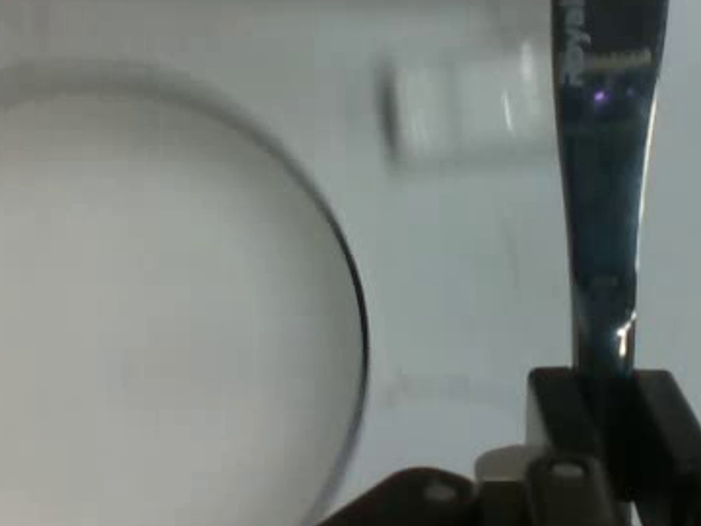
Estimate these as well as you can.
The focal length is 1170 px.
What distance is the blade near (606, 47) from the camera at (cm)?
17.1 centimetres

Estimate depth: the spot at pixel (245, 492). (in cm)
41.3 centimetres

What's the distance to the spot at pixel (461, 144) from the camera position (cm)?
40.1 centimetres

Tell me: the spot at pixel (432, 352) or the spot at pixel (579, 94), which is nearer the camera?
the spot at pixel (579, 94)

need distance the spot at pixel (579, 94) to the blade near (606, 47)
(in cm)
0.8 centimetres

